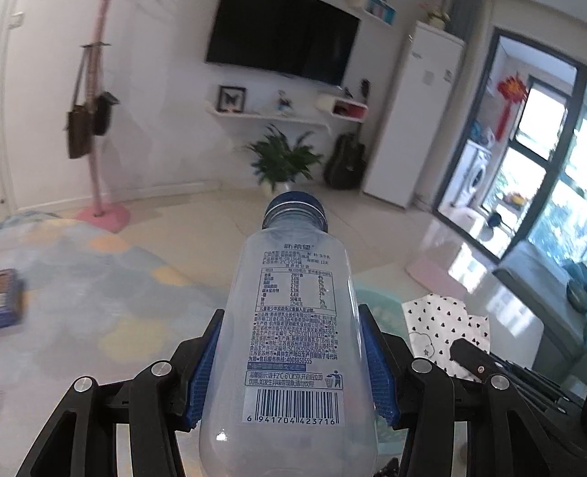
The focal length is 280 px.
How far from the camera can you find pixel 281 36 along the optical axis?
1.42 meters

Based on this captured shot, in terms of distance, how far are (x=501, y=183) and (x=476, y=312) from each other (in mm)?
3170

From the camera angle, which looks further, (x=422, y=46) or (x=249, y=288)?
(x=422, y=46)

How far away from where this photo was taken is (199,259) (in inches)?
52.30

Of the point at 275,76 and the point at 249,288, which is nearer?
the point at 249,288

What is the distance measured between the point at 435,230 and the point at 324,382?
2.59m

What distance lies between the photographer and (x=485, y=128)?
2.86 m

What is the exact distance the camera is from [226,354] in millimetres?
86

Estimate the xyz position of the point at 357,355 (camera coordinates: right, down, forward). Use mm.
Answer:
(22, 40, 89)

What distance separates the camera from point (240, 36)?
130.9 centimetres

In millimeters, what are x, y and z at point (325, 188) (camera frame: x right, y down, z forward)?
(282, -435, 2401)

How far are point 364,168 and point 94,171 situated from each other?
7.048 ft

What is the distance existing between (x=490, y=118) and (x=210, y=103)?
348.8 centimetres

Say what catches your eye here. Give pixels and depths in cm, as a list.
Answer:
- dark blue cap (296, 201): 16.5 cm

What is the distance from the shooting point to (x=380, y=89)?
7.047 feet

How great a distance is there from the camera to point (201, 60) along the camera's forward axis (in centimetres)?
133.4

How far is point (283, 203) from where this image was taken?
0.543 feet
